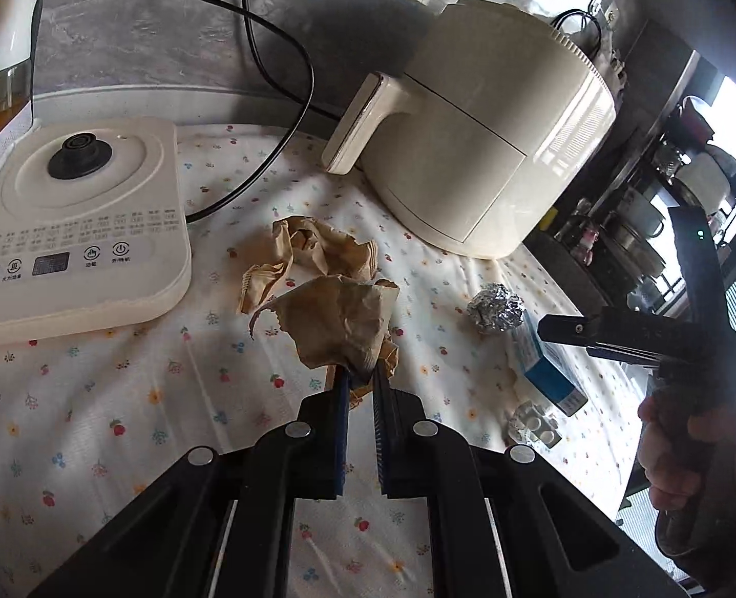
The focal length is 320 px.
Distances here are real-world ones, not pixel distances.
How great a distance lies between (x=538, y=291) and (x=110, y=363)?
0.437m

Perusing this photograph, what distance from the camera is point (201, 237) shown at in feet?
0.603

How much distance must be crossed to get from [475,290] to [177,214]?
0.872 feet

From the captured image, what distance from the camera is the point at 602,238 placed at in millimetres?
605

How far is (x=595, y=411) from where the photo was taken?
0.275 meters

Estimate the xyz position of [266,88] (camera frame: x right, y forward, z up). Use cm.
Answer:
(-11.7, 29.2, 24.3)

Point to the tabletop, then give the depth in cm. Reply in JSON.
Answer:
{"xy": [102, 423], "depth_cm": 9.5}

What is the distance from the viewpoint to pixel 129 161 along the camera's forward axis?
16.5 centimetres

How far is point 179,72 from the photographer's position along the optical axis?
0.223 meters

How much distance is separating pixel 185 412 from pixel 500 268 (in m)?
0.348

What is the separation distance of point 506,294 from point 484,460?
8.23 inches

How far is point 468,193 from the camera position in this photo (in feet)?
0.855

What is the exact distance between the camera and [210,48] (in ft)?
0.722

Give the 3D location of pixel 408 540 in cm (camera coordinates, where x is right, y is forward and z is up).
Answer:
(2.2, 12.7, -12.5)

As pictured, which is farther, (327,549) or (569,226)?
(569,226)

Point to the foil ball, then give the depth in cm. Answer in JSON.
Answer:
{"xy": [495, 311], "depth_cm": 24.5}

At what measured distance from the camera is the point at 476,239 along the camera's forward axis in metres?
0.302

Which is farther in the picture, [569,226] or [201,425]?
[569,226]

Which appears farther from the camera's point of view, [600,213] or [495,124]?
[600,213]
